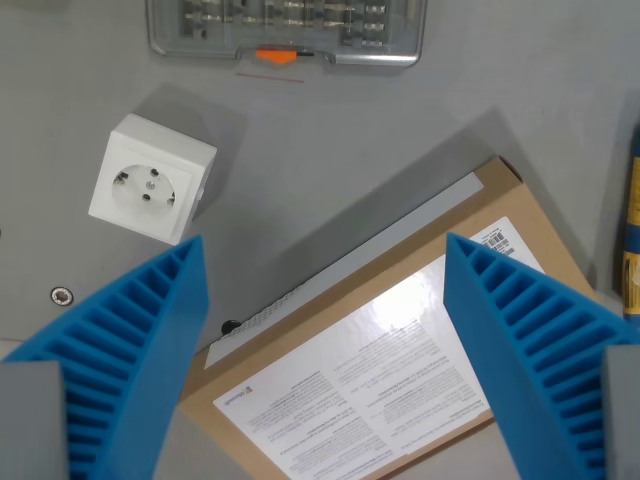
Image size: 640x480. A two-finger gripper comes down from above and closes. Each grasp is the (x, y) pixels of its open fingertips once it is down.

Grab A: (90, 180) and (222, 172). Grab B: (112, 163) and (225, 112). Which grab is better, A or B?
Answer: A

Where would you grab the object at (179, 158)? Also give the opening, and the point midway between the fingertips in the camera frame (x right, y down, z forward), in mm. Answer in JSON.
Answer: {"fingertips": [[94, 155], [213, 200]], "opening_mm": 84, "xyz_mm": [-115, -47, 416]}

